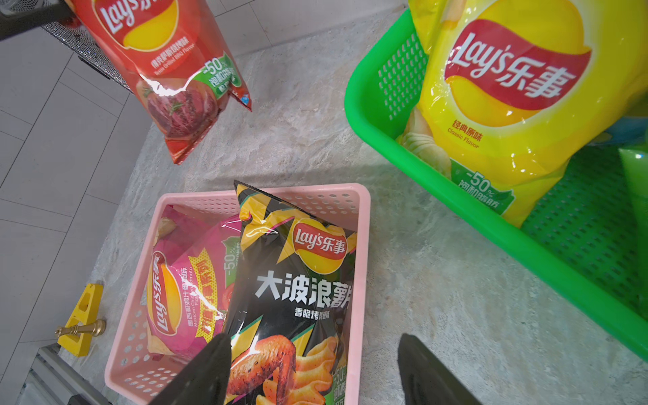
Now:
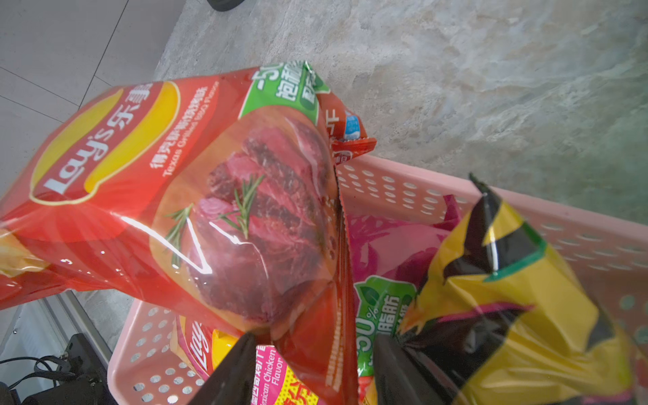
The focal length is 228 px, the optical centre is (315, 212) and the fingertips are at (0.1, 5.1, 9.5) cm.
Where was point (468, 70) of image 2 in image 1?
[301, 137]
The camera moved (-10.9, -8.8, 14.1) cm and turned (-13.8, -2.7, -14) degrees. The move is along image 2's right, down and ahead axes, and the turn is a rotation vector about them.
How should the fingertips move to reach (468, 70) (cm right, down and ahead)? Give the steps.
Match in image 1: (301, 137)
Lens distortion: small
Without the rotation = (301, 137) rotated by (13.8, 2.7, 14) degrees = (339, 70)
Parallax in x = 339 - 468 = -129 px
Pixels from centre = 339 - 315 = 24 px
Depth = (focal length * move right - pixels from centre * move ahead) / parallax = (228 * (-10.9) - 24 * 14.1) / (-129) = (-2485.2 - 338.4) / (-129) = -2823.6 / (-129) = 21.9 cm
Right of the camera ≈ 14.8 cm
Down from the camera ≈ -12.8 cm
From the fingertips = (right, down, depth) - fingertips = (14.8, -12.8, 21.9) - (0.1, 5.1, 9.5) = (14.7, -17.9, 12.4) cm
Would the fingertips close on that exact spot? no
